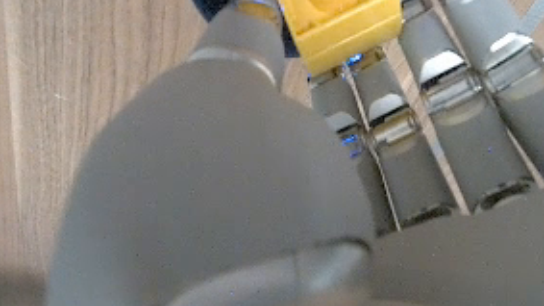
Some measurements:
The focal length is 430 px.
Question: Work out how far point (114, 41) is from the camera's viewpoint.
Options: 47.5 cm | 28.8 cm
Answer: 28.8 cm

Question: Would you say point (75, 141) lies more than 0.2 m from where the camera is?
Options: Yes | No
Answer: Yes

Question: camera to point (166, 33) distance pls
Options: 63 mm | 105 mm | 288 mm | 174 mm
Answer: 288 mm

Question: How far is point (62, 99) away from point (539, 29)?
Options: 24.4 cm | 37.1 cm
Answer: 37.1 cm

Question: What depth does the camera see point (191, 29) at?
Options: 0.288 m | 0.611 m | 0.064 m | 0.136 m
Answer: 0.288 m

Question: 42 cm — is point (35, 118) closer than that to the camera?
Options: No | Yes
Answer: Yes

